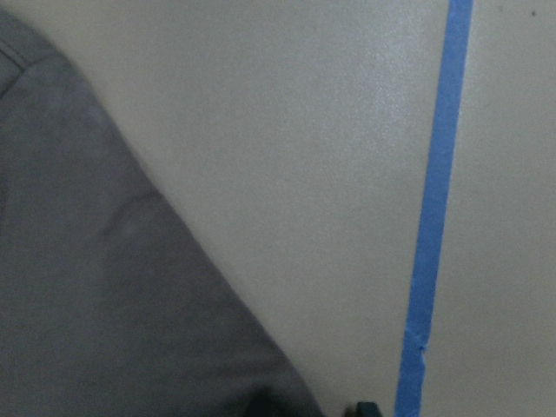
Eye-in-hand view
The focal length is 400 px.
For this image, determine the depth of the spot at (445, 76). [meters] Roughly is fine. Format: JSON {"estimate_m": 0.17}
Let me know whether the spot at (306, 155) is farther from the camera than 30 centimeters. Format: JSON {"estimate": false}
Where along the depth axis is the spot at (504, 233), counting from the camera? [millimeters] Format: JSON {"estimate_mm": 163}
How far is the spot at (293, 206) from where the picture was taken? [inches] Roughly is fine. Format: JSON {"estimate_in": 6}
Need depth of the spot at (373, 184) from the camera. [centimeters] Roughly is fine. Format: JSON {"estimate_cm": 17}
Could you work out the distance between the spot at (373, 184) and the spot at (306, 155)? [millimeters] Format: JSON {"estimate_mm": 30}
